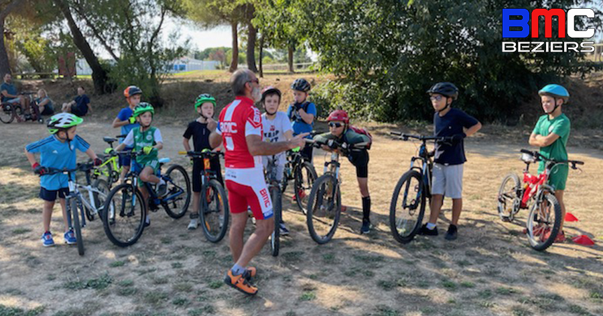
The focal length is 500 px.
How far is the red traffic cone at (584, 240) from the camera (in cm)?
603.5
